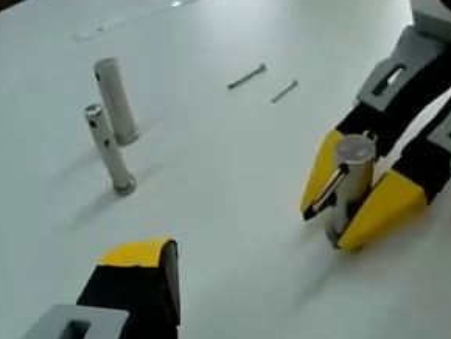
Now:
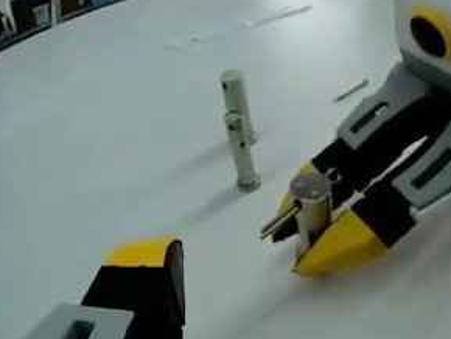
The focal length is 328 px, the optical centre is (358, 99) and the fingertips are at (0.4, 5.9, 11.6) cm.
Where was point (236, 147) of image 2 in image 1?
[102, 146]
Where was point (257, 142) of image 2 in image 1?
[139, 136]
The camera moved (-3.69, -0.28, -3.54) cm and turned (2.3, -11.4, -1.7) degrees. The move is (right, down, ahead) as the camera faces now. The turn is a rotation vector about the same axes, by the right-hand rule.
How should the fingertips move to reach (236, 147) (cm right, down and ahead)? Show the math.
In image 1: (102, 146)
Lens distortion: too large to triangulate
Estimated depth ≈ 20.8 cm
Right of the camera ≈ -8.2 cm
Down from the camera ≈ 3.2 cm
From the fingertips = (right, down, depth) - fingertips = (-8.2, 3.2, 20.8) - (0.4, 5.9, 11.6) = (-8.6, -2.7, 9.2) cm
Would closing now pinch that exact spot? no
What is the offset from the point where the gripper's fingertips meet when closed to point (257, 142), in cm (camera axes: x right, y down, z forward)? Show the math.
In image 1: (139, 136)
Lens distortion: too large to triangulate
Estimated depth ≈ 27.8 cm
Right of the camera ≈ -8.9 cm
Down from the camera ≈ 3.8 cm
From the fingertips = (right, down, depth) - fingertips = (-8.9, 3.8, 27.8) - (0.4, 5.9, 11.6) = (-9.3, -2.1, 16.2) cm
Would closing now pinch that exact spot? no
